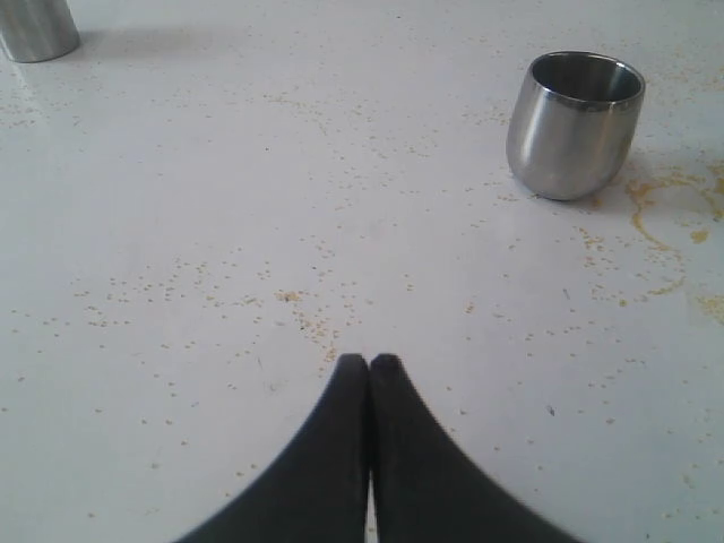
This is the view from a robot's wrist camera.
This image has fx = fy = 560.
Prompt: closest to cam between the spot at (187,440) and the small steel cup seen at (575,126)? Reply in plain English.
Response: Comparing how far the spot at (187,440) and the small steel cup seen at (575,126) are from the camera, the nearer is the spot at (187,440).

